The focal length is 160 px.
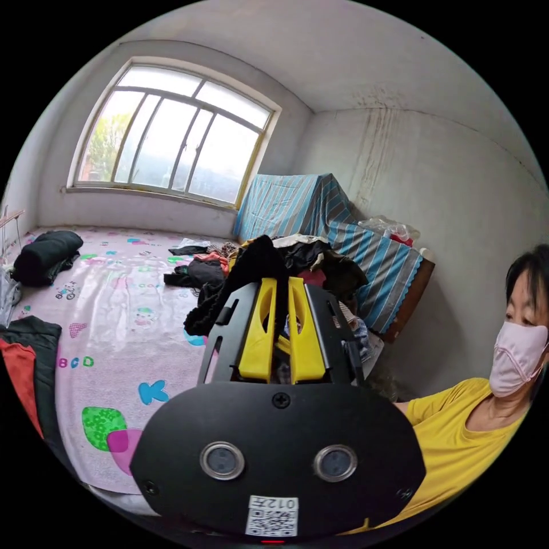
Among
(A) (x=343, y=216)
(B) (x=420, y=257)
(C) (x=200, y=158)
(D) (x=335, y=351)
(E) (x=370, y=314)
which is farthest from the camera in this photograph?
(C) (x=200, y=158)

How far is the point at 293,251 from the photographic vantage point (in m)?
1.108

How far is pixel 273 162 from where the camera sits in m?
2.387

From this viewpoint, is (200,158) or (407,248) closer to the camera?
(407,248)

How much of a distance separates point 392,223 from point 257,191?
1791 millimetres

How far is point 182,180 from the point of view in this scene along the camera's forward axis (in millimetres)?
1903

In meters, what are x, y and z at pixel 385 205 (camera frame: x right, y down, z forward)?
(1.343, -0.909, 1.586)

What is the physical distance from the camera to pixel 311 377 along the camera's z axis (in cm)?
6.1

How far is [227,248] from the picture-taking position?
138.6cm

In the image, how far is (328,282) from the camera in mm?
1091

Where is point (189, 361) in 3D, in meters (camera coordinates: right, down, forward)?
(-0.326, 0.308, 0.509)

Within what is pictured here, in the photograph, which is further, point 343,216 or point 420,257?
point 343,216

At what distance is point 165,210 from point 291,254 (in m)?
1.918

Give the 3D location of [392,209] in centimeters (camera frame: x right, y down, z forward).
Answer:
(139.5, -83.3, 152.8)

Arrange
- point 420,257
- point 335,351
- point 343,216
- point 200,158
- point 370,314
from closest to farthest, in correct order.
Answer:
point 335,351 < point 420,257 < point 370,314 < point 343,216 < point 200,158

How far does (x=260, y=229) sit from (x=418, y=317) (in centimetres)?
217.2

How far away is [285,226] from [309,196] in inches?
15.77

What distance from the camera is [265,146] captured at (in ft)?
7.128

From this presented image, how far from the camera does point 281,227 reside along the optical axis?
1.687 m

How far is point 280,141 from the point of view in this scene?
2.231 metres

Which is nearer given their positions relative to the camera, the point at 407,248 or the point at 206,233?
the point at 407,248

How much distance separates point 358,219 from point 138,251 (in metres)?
2.484

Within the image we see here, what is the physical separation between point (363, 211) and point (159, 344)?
2353 millimetres
